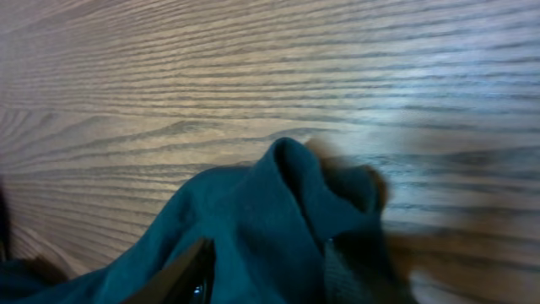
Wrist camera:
the point at [261, 176]/the point at [176, 33] closer to camera: point at [261, 176]
the point at [51, 77] depth from viewpoint (centimeters): 25.5
camera-to-point at [419, 151] distance (centimeters): 9.9
the point at [464, 190] / the point at [176, 33] distance (centimeters): 16.7
closer to viewer the point at [160, 35] vs the point at [296, 202]: point at [296, 202]
the point at [464, 190] distance to camera (centimeters): 9.2
